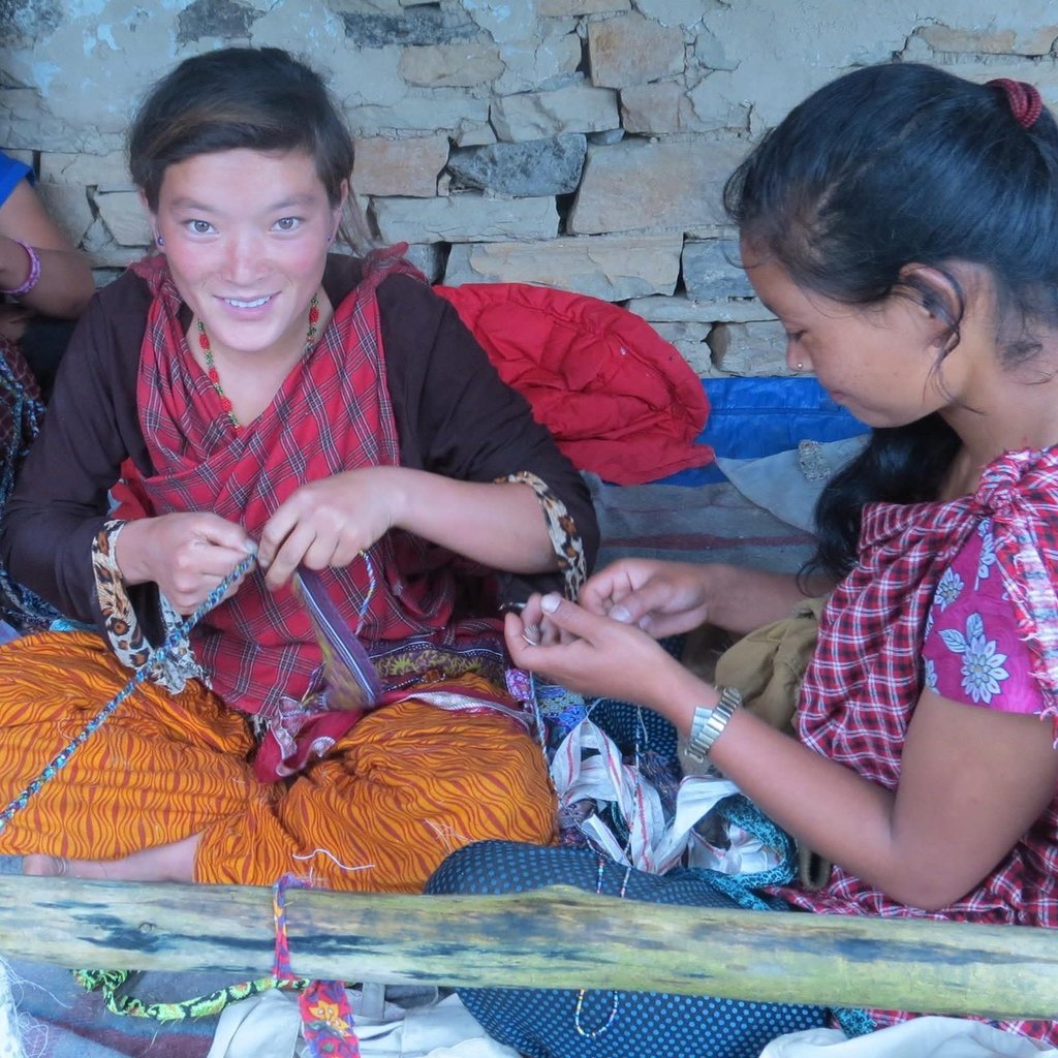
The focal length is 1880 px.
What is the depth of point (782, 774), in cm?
134.9
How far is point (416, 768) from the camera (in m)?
1.537
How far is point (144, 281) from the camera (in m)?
1.662
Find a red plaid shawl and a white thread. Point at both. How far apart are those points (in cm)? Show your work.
Red plaid shawl: pixel (265, 475), depth ≈ 159.6 cm
White thread: pixel (335, 861), depth ≈ 151.6 cm
Offset across the image ≈ 31.9 cm
Depth offset = 159.6 - 151.6 = 8.0 cm
Total distance = √(offset across the image² + depth offset²) = √(31.9² + 8.0²) = 32.9 cm
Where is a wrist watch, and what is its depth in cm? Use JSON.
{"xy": [711, 722], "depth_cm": 135.8}
